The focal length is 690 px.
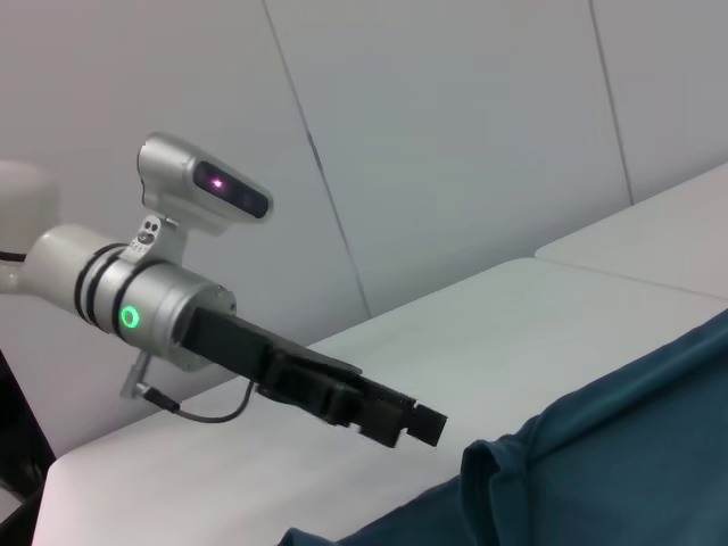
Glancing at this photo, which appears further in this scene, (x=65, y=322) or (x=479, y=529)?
(x=65, y=322)

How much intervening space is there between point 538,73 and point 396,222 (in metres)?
0.262

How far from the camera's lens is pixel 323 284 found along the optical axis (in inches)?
33.17

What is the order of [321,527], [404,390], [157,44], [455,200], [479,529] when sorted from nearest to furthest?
[479,529] → [321,527] → [404,390] → [157,44] → [455,200]

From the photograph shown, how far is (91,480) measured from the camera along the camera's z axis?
0.645 metres

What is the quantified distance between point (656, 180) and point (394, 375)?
541mm

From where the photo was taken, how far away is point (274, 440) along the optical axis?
60.0 centimetres

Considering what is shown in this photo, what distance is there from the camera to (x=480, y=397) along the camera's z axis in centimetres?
55.3

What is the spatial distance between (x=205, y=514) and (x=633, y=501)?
0.308 meters

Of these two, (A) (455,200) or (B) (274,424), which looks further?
(A) (455,200)

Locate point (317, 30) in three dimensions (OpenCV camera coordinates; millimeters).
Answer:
(-59, -276, 776)

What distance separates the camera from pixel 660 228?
2.596 feet

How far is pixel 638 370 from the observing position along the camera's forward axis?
0.486 m

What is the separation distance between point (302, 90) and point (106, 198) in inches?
9.62

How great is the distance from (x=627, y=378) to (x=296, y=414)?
0.973ft

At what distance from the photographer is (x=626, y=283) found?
0.671m

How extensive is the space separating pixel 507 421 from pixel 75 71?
1.783 feet

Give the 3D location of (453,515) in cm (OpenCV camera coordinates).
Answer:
(4.8, 13.9, 40.5)

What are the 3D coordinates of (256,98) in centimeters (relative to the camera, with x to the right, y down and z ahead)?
(-12.6, -19.8, 76.8)

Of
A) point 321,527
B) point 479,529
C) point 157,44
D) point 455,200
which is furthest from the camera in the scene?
point 455,200

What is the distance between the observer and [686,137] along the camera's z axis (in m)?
0.967

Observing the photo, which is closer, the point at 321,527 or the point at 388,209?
the point at 321,527

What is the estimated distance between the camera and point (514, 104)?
87.5 centimetres
